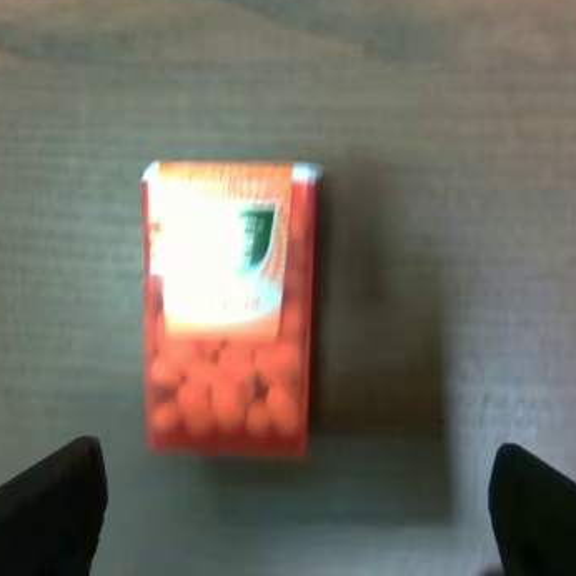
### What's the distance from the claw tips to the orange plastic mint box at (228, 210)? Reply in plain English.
Looks like 55mm.

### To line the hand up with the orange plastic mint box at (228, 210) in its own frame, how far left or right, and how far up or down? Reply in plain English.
You'd move 15mm to the left and 36mm up.

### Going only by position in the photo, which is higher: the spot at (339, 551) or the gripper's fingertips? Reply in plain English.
The gripper's fingertips are higher in the photo.

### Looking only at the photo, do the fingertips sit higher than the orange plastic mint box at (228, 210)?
No.

